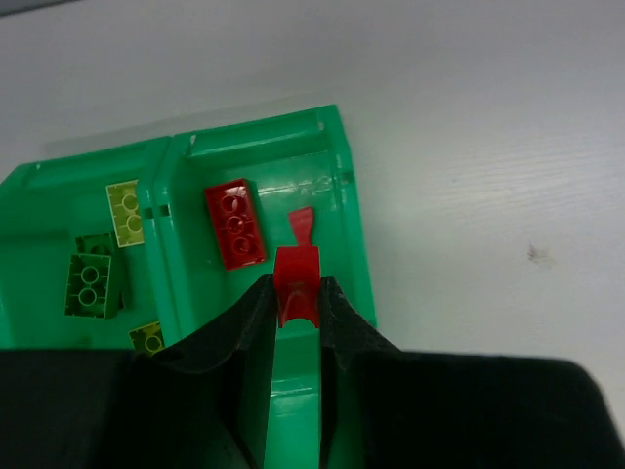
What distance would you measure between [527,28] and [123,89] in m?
0.310

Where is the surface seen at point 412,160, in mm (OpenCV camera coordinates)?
(80, -61, 293)

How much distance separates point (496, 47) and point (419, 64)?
0.189 feet

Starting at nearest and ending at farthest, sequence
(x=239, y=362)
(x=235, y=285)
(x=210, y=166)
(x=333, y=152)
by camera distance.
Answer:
1. (x=239, y=362)
2. (x=333, y=152)
3. (x=210, y=166)
4. (x=235, y=285)

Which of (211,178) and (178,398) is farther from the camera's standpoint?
(211,178)

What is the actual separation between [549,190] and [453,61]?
0.402 feet

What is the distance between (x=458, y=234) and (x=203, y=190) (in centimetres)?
19.8

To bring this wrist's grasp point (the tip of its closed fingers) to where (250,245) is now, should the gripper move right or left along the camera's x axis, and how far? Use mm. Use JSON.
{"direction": "left", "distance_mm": 38}

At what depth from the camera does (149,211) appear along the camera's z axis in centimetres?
22.8

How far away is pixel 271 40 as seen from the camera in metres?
0.288

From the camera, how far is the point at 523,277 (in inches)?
11.80

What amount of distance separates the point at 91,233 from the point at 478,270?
310mm

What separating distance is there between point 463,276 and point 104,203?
0.292m

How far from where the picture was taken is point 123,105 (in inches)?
11.83

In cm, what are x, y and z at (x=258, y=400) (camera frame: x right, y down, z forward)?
(-1.3, 4.0, 9.5)

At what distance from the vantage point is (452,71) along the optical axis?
28.4 centimetres

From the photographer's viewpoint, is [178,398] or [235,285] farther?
[235,285]

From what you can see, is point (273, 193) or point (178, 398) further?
point (273, 193)

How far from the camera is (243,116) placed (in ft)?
0.969

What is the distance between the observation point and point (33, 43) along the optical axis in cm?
29.9

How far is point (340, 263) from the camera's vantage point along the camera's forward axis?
299mm

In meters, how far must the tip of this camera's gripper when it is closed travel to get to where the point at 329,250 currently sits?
0.152

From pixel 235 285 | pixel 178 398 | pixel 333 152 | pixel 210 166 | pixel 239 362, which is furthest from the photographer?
pixel 235 285

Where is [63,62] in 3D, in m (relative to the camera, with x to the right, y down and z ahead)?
(-0.194, -0.141, 0.299)

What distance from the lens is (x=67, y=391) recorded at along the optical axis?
3.2 centimetres

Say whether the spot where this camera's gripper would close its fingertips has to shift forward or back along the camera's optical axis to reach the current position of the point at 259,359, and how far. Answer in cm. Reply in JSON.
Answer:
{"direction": "back", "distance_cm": 5.4}

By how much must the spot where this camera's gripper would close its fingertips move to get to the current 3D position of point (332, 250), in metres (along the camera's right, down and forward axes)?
(0.024, -0.009, 0.150)
